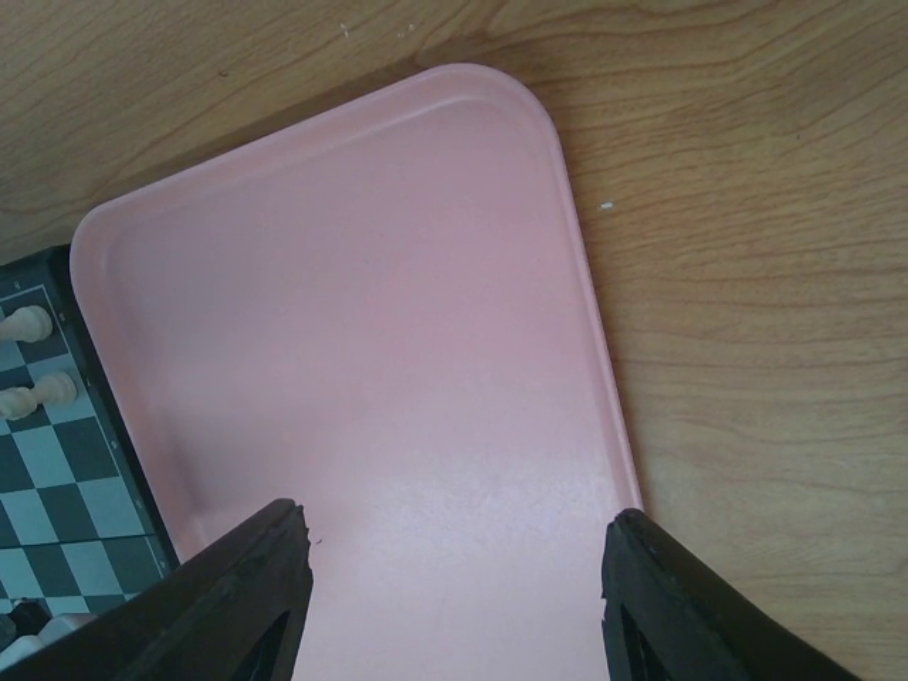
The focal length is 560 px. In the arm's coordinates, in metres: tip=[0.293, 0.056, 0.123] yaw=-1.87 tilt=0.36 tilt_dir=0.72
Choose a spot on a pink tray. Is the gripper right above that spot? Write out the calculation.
Pink tray: pixel (342, 318)
Where the gripper would land: (559, 357)
Gap right in the picture ≈ -0.086 m
Gap up in the picture ≈ 0.007 m
Picture right, in the arm's axes = (cos(yaw), sin(yaw)) = (cos(-1.87), sin(-1.87)) = (-0.295, -0.956)
Picture up, in the arm's axes = (-sin(yaw), cos(yaw)) = (0.956, -0.295)
Move = gap right · picture right + gap up · picture up = -0.086 · (-0.295, -0.956) + 0.007 · (0.956, -0.295) = (0.032, 0.080) m
Goal = tip + move = (0.293, 0.056) + (0.032, 0.080) = (0.325, 0.136) m
Length of the move = √(0.032² + 0.080²) = 0.086 m
Lined up (within 0.02 m)? 0.086 ≥ 0.02, so no
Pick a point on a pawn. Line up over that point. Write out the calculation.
Pawn: pixel (54, 389)
Where the gripper would land: (559, 357)
Gap right in the picture ≈ -0.228 m
Gap up in the picture ≈ -0.033 m
Picture right, in the arm's axes = (cos(yaw), sin(yaw)) = (cos(-1.87), sin(-1.87)) = (-0.295, -0.956)
Picture up, in the arm's axes = (-sin(yaw), cos(yaw)) = (0.956, -0.295)
Move = gap right · picture right + gap up · picture up = -0.228 · (-0.295, -0.956) + (-0.033) · (0.956, -0.295) = (0.036, 0.228) m
Goal = tip + move = (0.293, 0.056) + (0.036, 0.228) = (0.329, 0.284) m
Length of the move = √(0.036² + 0.228²) = 0.231 m
Already lined up (within 0.02 m)? 0.231 ≥ 0.02, so no
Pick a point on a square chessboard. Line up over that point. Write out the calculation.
Square chessboard: pixel (82, 538)
Where the gripper would land: (559, 357)
Gap right in the picture ≈ -0.238 m
Gap up in the picture ≈ -0.118 m
Picture right, in the arm's axes = (cos(yaw), sin(yaw)) = (cos(-1.87), sin(-1.87)) = (-0.295, -0.956)
Picture up, in the arm's axes = (-sin(yaw), cos(yaw)) = (0.956, -0.295)
Move = gap right · picture right + gap up · picture up = -0.238 · (-0.295, -0.956) + (-0.118) · (0.956, -0.295) = (-0.043, 0.262) m
Goal = tip + move = (0.293, 0.056) + (-0.043, 0.262) = (0.250, 0.318) m
Length of the move = √((-0.043)² + 0.262²) = 0.266 m
Already lined up (within 0.02 m)? 0.266 ≥ 0.02, so no
